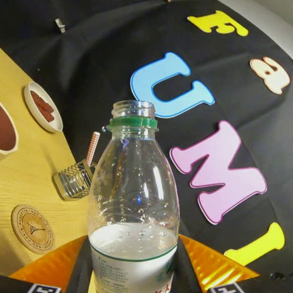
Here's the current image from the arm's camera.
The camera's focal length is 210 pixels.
Which one is closer up, the spot at pixel (x=41, y=40) or the spot at pixel (x=22, y=101)? Tell me briefly.

Closer: the spot at pixel (x=22, y=101)

Which one is closer up, the uncapped bottle at (x=134, y=214) or the spot at pixel (x=237, y=122)? Tell me briefly.

Closer: the uncapped bottle at (x=134, y=214)

Which one is closer up, the spot at pixel (x=158, y=241) or the spot at pixel (x=233, y=77)? Tell me briefly.

Closer: the spot at pixel (x=158, y=241)

Which one is closer up, the spot at pixel (x=164, y=2) or the spot at pixel (x=203, y=128)? Tell me briefly.

Closer: the spot at pixel (x=203, y=128)

Checking: how far is the uncapped bottle at (x=134, y=214) from the spot at pixel (x=233, y=77)? (in inches) No need to be exact. Tell me briefly.

It comes to 37 inches.

Estimate, in the real 3D scene, the distance from the spot at pixel (x=237, y=122) to the spot at pixel (x=164, y=2). (in inches) No need to be exact. Tell me briefly.

About 40 inches, straight-line.

How distant is the spot at pixel (x=158, y=241) from the spot at pixel (x=203, y=128)? (in inches) No need to be exact. Tell me briefly.

Estimated: 28 inches.

